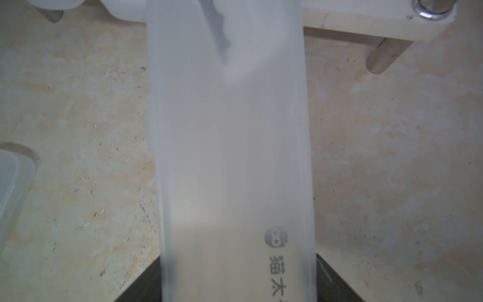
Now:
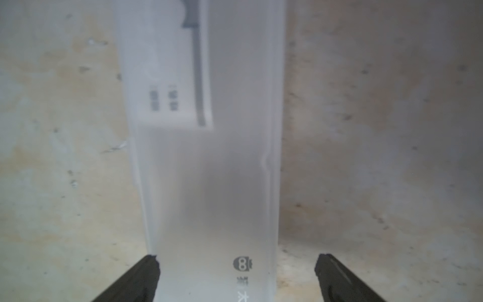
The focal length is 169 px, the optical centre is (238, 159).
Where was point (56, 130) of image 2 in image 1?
[51, 217]
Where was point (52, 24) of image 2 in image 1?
[65, 169]
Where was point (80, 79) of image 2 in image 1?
[70, 191]
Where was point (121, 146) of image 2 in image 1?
[81, 223]
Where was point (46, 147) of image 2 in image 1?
[44, 227]
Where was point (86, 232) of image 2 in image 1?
[49, 281]
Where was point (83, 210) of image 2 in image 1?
[52, 265]
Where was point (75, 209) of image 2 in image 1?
[48, 264]
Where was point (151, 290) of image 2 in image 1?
on the gripper
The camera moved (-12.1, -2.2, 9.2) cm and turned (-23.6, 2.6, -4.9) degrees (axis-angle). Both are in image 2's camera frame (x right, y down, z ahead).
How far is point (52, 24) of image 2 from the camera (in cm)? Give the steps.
In image 1: (65, 169)
Lens distortion: small, but non-square pixels can throw off triangulation
Depth by eye ≈ 8.9 cm
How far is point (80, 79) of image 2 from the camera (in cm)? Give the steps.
In image 1: (70, 191)
Lens distortion: small, but non-square pixels can throw off triangulation
Depth by eye ≈ 9.4 cm
